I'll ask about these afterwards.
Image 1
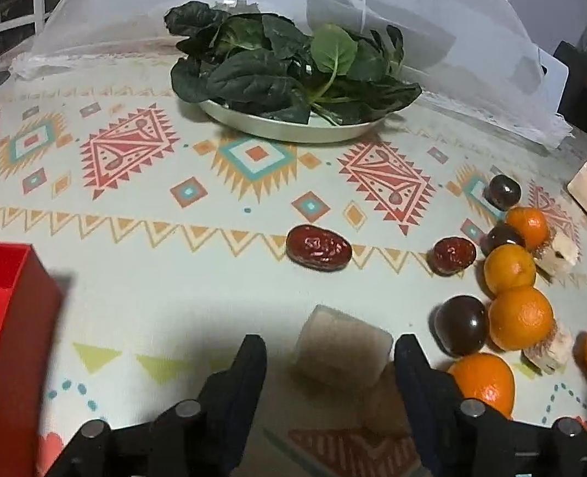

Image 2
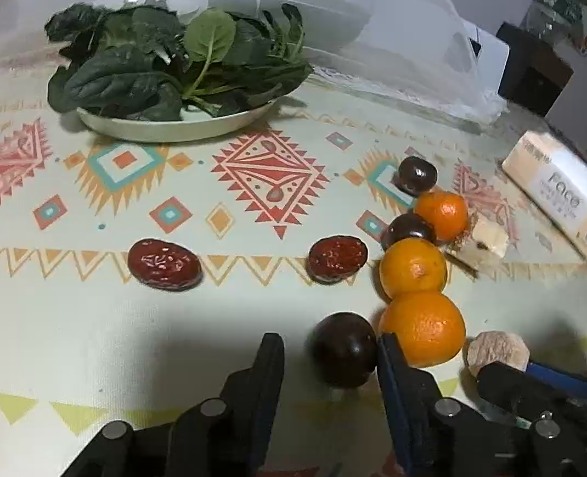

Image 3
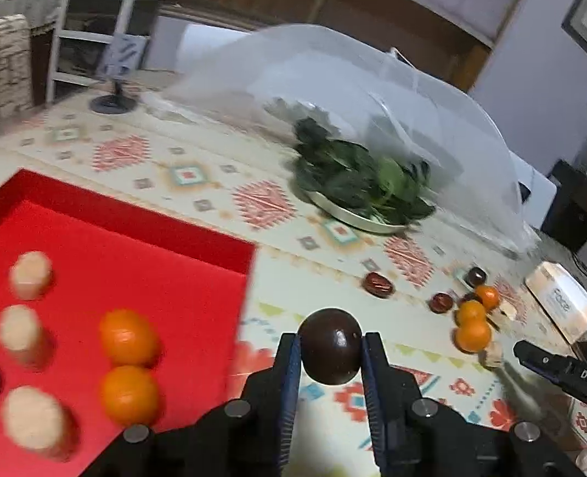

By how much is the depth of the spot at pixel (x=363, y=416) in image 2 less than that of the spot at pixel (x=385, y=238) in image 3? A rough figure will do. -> 29cm
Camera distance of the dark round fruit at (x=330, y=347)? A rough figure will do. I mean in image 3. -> 11cm
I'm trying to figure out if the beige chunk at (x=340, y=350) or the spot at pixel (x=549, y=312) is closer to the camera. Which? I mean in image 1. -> the beige chunk at (x=340, y=350)
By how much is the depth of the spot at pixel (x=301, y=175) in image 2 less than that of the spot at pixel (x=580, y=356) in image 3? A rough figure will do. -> 14cm
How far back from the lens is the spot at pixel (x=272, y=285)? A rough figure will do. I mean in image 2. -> 15cm
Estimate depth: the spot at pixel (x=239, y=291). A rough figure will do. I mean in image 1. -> 15cm
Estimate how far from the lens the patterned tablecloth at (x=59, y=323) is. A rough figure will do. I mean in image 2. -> 11cm
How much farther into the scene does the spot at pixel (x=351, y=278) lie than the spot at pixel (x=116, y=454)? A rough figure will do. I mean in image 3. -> 26cm
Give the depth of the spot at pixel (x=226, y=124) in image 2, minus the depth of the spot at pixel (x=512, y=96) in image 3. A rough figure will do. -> -103cm
